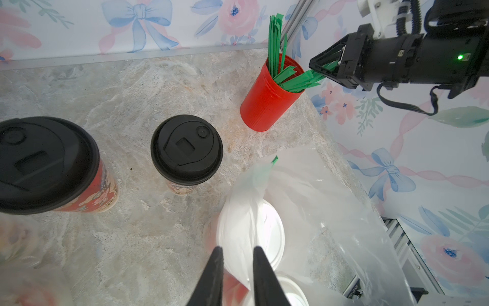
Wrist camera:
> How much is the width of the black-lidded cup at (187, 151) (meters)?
0.084 m
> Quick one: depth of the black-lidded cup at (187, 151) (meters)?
0.205 m
